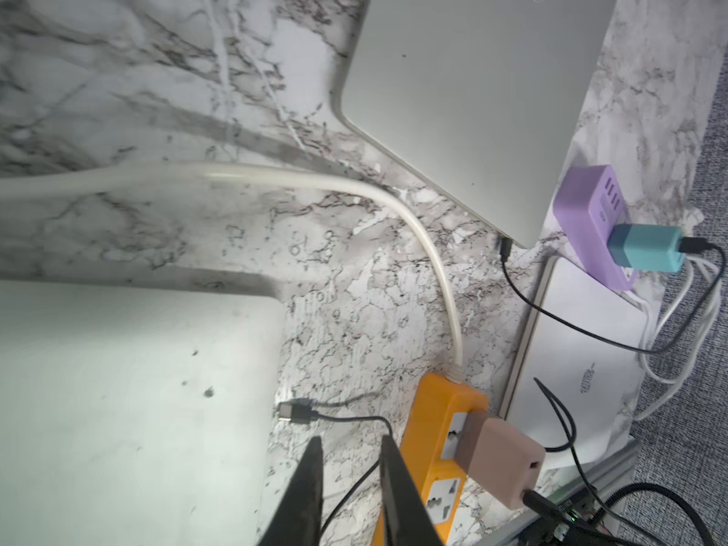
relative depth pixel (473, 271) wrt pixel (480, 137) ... 41 mm
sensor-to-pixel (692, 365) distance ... 535 mm
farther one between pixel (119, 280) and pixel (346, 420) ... pixel (346, 420)
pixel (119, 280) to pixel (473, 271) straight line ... 229 mm
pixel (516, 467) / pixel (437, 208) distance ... 163 mm
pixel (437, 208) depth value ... 216 mm
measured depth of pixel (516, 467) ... 195 mm
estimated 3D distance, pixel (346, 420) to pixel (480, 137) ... 195 mm
